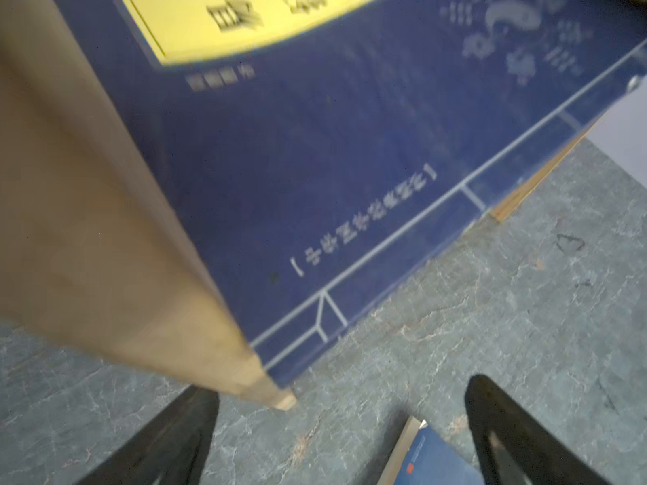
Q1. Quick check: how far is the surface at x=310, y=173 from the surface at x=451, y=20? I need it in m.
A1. About 0.094 m

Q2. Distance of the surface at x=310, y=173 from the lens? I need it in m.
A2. About 0.082 m

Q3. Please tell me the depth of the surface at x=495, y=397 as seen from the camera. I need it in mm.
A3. About 78 mm

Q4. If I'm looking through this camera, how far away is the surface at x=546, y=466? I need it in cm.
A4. About 5.8 cm

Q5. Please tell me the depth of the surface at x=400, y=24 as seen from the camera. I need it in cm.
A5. About 10.8 cm

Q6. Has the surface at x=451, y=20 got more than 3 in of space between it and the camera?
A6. Yep

